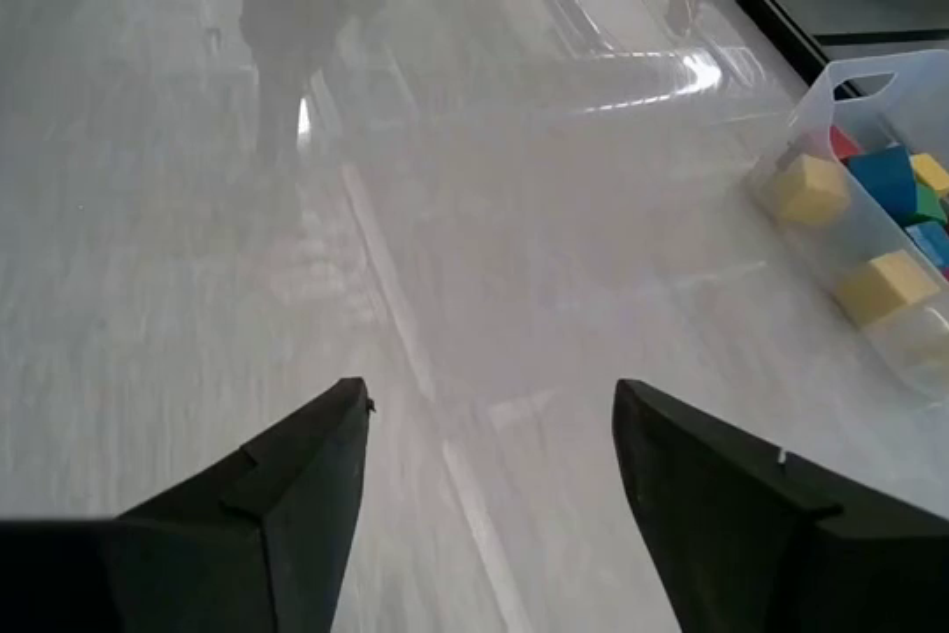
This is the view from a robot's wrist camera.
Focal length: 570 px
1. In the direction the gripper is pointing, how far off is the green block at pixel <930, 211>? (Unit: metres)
0.253 m.
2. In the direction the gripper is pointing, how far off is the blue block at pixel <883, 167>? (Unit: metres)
0.260 m.
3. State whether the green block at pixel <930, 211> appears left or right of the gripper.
Right.
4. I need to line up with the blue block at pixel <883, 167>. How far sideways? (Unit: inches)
Right 10.4 in.
